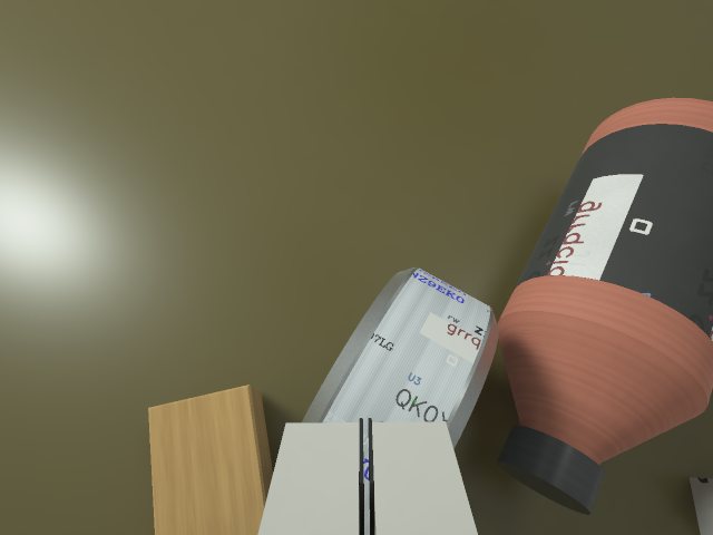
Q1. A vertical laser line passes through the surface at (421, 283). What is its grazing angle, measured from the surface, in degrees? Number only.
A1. 47

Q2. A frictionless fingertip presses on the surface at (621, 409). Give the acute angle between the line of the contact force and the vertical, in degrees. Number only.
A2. 38

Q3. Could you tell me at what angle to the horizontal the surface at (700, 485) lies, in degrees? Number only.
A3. 90

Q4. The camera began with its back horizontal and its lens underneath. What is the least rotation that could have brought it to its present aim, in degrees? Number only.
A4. 23

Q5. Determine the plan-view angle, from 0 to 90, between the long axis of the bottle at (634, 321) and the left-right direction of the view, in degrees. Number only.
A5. 59

